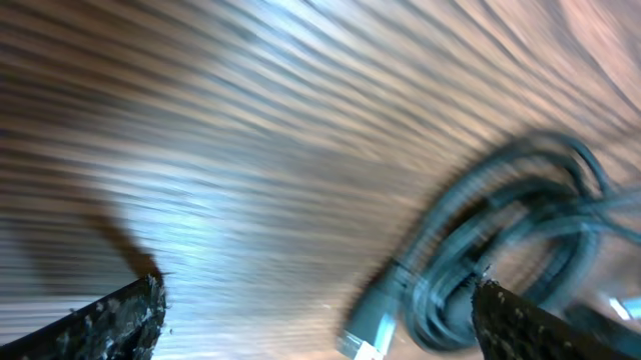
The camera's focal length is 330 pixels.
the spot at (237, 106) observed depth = 8.0 centimetres
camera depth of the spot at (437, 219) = 12.9 centimetres
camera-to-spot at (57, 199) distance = 7.5 centimetres
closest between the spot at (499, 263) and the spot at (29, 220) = the spot at (29, 220)
